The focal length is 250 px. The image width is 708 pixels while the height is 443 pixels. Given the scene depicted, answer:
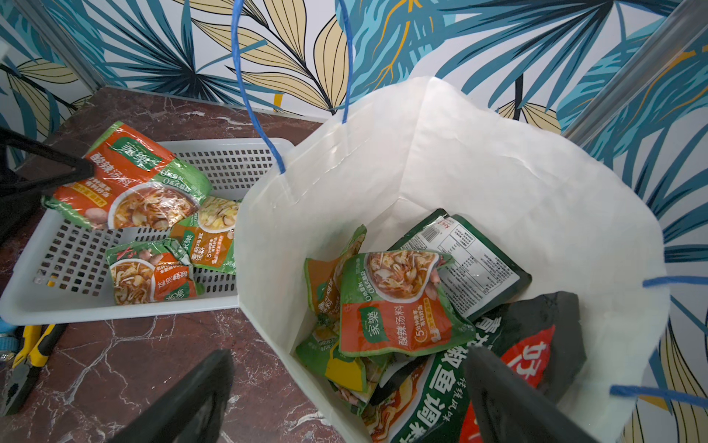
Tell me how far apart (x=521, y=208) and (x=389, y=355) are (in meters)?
0.218

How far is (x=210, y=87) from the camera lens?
63.3cm

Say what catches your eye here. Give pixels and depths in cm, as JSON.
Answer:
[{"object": "bag", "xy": [460, 153], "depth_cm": 28.8}]

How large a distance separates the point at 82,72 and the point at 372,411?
97.8 cm

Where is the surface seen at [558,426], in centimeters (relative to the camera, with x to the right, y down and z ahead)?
(4.9, 4.6, 5.8)

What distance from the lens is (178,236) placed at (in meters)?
0.442

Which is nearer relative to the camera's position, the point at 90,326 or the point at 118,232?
the point at 90,326

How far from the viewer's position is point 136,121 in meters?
0.598

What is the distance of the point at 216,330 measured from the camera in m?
0.384

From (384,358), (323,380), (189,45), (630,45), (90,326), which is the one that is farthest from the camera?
(189,45)

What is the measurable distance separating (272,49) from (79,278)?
507 millimetres

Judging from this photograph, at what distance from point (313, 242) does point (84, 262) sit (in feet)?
1.204

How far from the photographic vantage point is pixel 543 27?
42.0 centimetres

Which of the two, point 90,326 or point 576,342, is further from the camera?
point 90,326

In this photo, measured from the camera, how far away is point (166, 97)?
2.110 ft

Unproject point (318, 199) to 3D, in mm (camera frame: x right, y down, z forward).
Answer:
(-31, -18, 262)

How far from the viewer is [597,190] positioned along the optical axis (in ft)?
0.671

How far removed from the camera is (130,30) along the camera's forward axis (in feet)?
1.820
